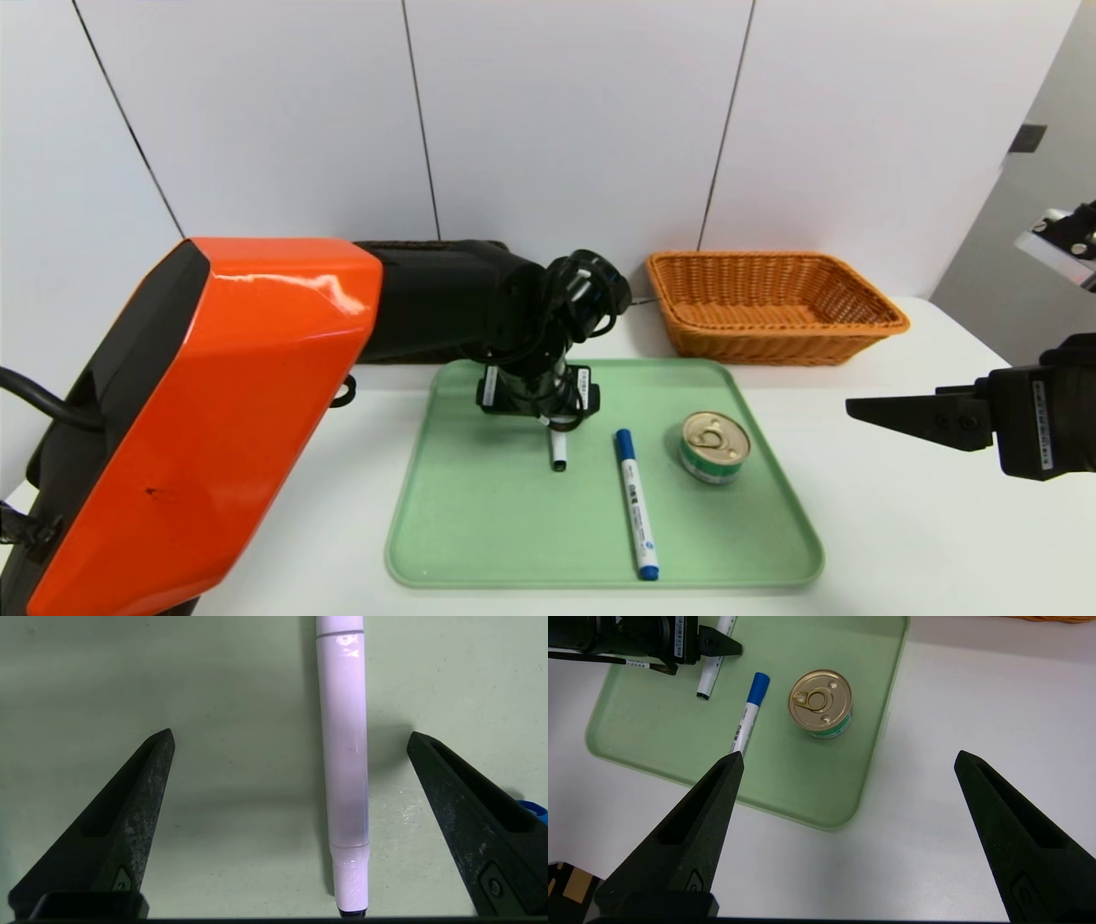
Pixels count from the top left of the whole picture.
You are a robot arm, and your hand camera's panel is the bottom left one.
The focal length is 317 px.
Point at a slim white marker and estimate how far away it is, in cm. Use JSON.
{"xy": [347, 744], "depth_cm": 11.9}
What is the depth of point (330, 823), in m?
0.129
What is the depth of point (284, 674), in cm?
12.5
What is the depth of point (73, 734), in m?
0.130
